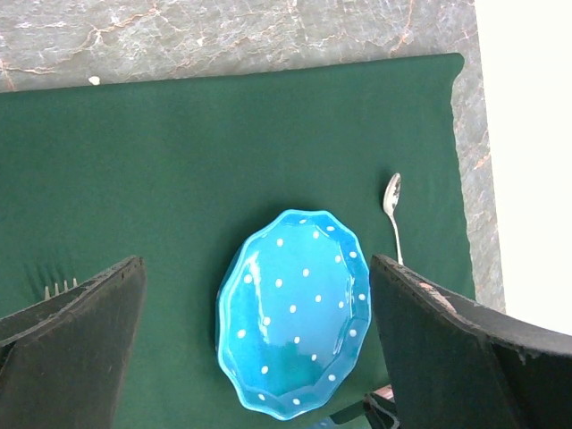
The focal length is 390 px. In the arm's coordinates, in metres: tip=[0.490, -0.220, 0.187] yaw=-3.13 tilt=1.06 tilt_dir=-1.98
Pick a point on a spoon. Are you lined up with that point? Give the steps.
Spoon: at (395, 183)
Where the gripper would land if lowered straight down: (124, 247)
Gap right in the picture ≈ 0.328 m
Gap up in the picture ≈ 0.068 m
Picture right, in the arm's axes = (cos(yaw), sin(yaw)) = (cos(-3.13), sin(-3.13)) = (-1.000, -0.012)
Picture up, in the arm's axes = (-sin(yaw), cos(yaw)) = (0.012, -1.000)
Move = gap right * picture right + gap up * picture up = 0.328 * (-1.000, -0.012) + 0.068 * (0.012, -1.000) = (-0.327, -0.072) m
Target = tip + move = (0.490, -0.220) + (-0.327, -0.072) = (0.163, -0.292) m
Distance to move = sqrt((-0.327)^2 + (-0.072)^2) = 0.335 m
Lined up (within 0.02 m)? 0.335 >= 0.02, so no
